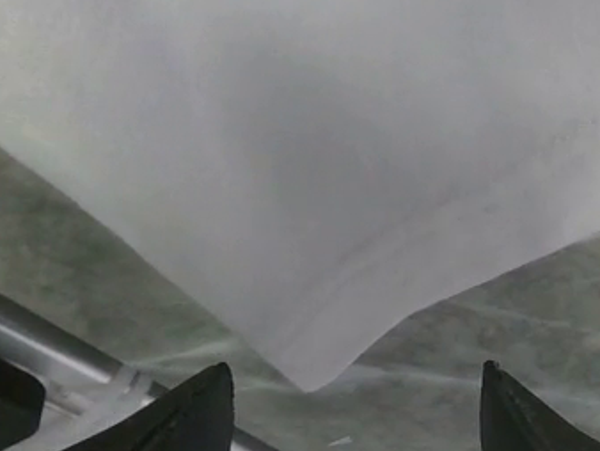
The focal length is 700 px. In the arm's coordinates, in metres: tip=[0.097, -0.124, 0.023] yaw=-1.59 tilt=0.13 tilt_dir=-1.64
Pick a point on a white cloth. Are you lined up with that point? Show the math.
White cloth: at (341, 93)
Where the gripper would land: (345, 317)
Offset right in the picture ≈ 0.003 m
Offset up in the picture ≈ 0.060 m
Picture right, in the arm's axes = (cos(yaw), sin(yaw)) = (cos(-1.59), sin(-1.59)) = (-0.019, -1.000)
Picture up, in the arm's axes = (-sin(yaw), cos(yaw)) = (1.000, -0.019)
Move = offset right × picture right + offset up × picture up = 0.003 × (-0.019, -1.000) + 0.060 × (1.000, -0.019) = (0.060, -0.004) m
Target = tip + move = (0.097, -0.124) + (0.060, -0.004) = (0.157, -0.128) m
Distance to move = √(0.060² + (-0.004)²) = 0.060 m
Lined up (within 0.02 m)? 0.060 ≥ 0.02, so no
